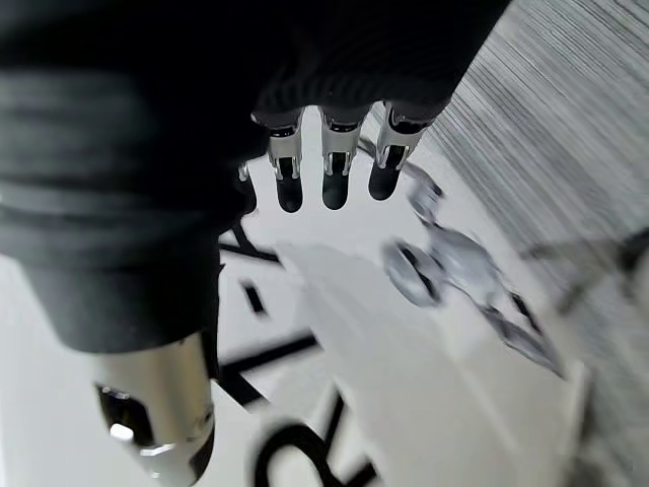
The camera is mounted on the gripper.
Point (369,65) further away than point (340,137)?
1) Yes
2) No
2
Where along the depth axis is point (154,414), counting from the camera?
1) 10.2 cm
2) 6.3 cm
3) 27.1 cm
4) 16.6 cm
2
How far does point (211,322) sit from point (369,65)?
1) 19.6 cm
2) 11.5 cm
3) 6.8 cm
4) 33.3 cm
3
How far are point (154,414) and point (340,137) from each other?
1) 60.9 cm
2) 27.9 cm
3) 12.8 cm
3
